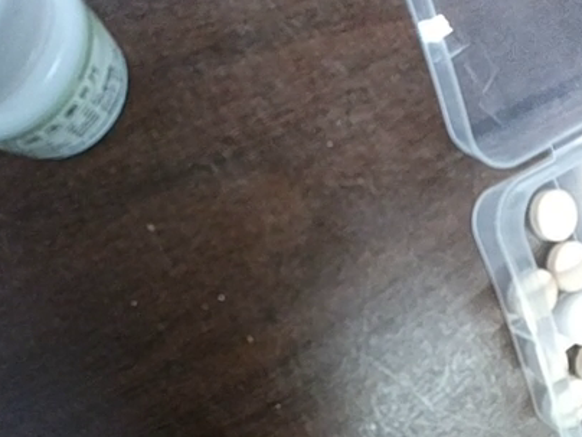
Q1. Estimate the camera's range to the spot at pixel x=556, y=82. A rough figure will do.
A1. 10 cm

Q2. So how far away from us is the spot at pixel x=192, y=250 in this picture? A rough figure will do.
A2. 9 cm

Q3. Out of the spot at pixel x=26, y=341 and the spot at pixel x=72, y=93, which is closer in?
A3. the spot at pixel x=72, y=93

